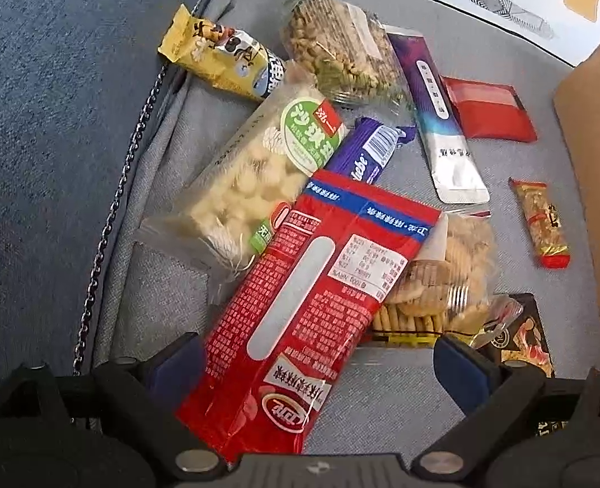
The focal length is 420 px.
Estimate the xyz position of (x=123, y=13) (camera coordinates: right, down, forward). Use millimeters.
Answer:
(-69, -88, 132)

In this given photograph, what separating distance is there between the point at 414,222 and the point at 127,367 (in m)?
0.131

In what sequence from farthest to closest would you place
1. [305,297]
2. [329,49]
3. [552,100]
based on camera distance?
[552,100] > [329,49] > [305,297]

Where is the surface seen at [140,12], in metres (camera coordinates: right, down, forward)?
(-0.069, -0.098, 0.148)

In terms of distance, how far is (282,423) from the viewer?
148 millimetres

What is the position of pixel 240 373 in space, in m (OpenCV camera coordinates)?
(-0.024, 0.051, 0.157)

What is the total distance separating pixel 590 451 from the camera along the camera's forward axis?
52mm

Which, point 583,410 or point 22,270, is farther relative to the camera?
point 22,270

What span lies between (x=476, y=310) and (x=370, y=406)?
0.221 ft

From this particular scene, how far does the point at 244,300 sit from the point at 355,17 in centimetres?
20.3

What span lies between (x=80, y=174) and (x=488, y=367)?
142mm

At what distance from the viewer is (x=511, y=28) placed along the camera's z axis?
1.171ft

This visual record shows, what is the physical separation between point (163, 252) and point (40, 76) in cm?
11.1

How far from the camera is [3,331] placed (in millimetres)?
88

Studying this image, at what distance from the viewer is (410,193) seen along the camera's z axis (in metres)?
0.245

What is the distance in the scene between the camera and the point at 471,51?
319 millimetres

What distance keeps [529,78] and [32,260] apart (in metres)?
0.403

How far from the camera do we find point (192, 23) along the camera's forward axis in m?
0.200

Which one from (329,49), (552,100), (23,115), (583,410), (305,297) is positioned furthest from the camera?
(552,100)

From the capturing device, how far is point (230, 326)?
0.543 feet

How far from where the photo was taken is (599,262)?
0.257 m

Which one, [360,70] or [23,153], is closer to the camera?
[23,153]

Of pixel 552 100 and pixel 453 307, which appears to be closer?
pixel 453 307
